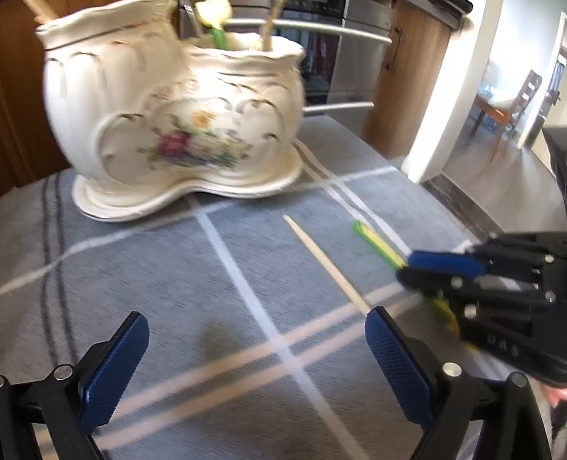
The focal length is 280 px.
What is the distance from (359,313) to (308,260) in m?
0.05

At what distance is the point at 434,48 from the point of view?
76.8 cm

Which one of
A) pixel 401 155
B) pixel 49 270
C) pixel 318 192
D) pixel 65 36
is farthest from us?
pixel 401 155

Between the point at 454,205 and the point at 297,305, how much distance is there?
4.350ft

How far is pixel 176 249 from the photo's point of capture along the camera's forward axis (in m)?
0.18

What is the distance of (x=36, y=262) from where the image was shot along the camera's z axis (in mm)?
144

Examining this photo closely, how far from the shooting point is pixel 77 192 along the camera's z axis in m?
0.17

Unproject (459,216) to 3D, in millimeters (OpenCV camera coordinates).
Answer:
(849, -70, 1136)

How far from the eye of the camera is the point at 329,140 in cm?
30.7

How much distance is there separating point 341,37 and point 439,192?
0.97 metres

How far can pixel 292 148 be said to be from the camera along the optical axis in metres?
0.24

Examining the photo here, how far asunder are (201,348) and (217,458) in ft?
0.20

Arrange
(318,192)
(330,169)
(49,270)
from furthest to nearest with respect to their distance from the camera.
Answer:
1. (330,169)
2. (318,192)
3. (49,270)

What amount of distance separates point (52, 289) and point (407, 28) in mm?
1003

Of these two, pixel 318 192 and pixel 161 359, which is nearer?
pixel 161 359

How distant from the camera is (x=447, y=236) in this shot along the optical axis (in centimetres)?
22.9

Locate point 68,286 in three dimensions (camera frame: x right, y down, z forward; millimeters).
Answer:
(-141, 37, 140)

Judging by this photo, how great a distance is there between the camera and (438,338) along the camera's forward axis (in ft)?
0.52

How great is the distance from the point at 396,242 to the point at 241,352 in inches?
5.81

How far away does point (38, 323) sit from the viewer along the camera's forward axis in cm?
11.7

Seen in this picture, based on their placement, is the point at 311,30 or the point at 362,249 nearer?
the point at 362,249

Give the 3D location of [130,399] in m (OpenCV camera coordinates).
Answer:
(-0.078, 0.089, 0.108)

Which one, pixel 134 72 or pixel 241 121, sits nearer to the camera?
pixel 134 72
